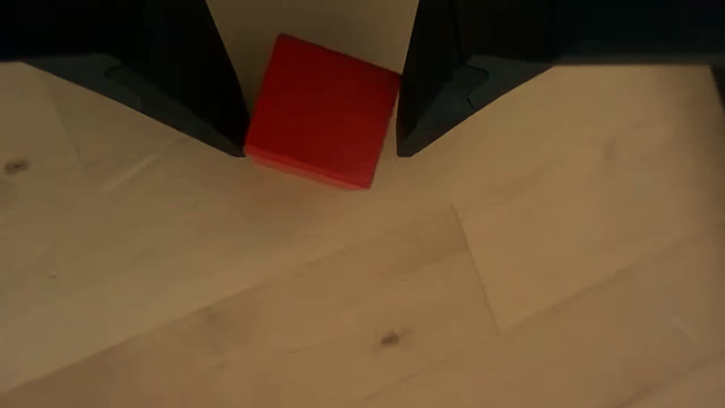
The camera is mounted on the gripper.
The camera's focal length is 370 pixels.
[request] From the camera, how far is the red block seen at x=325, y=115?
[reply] about 8 centimeters
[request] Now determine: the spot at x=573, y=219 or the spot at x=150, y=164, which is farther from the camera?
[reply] the spot at x=573, y=219
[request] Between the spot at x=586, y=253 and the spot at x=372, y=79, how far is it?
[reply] about 10 centimeters
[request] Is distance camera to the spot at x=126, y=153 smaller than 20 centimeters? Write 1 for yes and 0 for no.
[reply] 1
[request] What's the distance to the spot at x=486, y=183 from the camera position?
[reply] about 12 centimeters
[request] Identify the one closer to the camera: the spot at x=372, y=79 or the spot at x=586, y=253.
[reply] the spot at x=372, y=79
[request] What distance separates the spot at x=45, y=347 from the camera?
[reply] about 10 centimeters
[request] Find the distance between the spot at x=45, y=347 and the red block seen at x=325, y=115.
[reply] about 10 centimeters
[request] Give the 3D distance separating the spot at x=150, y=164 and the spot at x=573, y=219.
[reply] about 13 centimeters
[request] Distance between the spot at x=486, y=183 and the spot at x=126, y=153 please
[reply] about 11 centimeters
